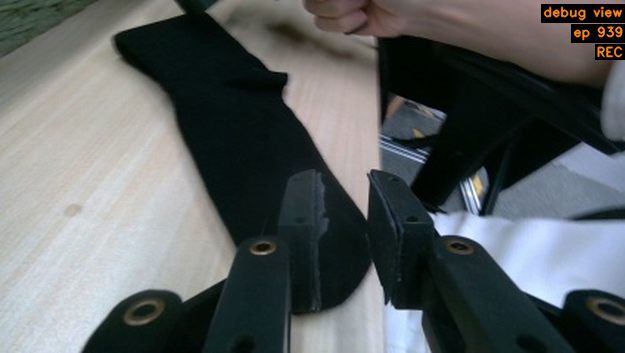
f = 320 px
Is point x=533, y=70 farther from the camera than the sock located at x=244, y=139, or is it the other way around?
point x=533, y=70
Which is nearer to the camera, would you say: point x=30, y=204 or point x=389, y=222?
point x=389, y=222
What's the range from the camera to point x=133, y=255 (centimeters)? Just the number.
13.4
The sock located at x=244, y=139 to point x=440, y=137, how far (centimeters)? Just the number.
32.2
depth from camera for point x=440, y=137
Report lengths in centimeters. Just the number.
43.2
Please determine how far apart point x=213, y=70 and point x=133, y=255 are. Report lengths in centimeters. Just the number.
13.9
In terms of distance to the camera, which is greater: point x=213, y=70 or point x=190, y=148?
point x=213, y=70
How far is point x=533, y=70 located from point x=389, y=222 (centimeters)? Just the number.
31.6
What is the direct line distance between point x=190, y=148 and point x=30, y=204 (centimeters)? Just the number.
7.2
